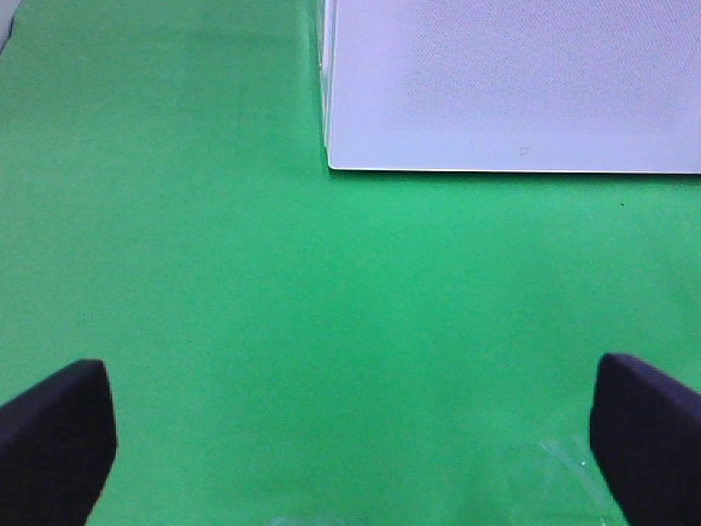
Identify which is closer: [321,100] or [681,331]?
[681,331]

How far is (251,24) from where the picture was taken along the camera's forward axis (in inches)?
27.31

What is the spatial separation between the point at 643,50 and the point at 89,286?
44.6cm

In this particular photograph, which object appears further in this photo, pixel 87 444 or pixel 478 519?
pixel 478 519

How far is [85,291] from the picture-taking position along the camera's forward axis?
1.439ft

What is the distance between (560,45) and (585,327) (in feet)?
0.684

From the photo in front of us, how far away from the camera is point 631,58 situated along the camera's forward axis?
448mm

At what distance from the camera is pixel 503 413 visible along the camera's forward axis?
38.9 cm

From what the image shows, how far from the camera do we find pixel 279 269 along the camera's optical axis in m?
0.460

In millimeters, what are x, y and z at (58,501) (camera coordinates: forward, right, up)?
(102, -49, -40)

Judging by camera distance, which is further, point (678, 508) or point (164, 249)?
point (164, 249)

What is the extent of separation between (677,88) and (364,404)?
34.9 centimetres

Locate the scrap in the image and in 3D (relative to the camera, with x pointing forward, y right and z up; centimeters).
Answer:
(556,520), at (34.8, 11.8, -14.8)

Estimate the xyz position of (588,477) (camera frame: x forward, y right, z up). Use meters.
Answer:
(0.366, 0.144, -0.129)

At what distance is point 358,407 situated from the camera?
1.273 feet

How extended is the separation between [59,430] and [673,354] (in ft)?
1.399

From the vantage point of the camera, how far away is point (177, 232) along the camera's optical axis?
1.576 ft

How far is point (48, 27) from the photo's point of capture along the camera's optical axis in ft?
2.203
